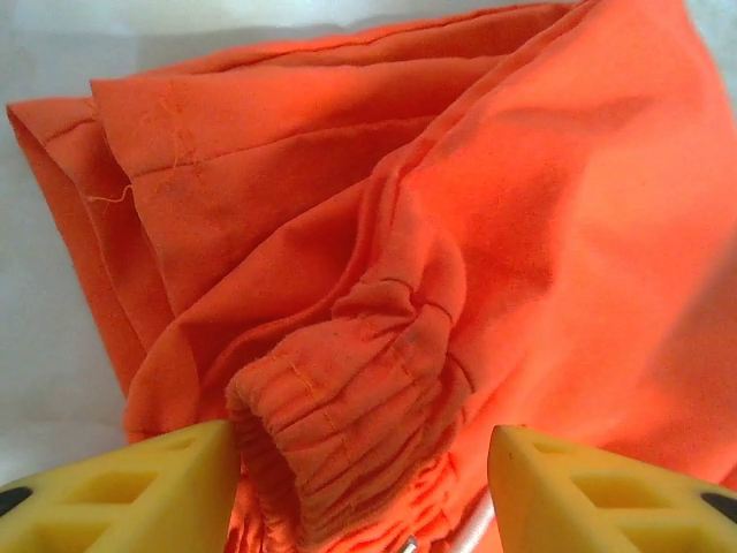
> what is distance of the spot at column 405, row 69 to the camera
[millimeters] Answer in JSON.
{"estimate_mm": 128}
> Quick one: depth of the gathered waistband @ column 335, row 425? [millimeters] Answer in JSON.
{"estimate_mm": 85}
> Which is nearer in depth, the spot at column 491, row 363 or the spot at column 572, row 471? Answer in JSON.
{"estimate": "spot at column 572, row 471"}
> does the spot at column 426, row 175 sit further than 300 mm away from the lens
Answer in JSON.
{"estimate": false}
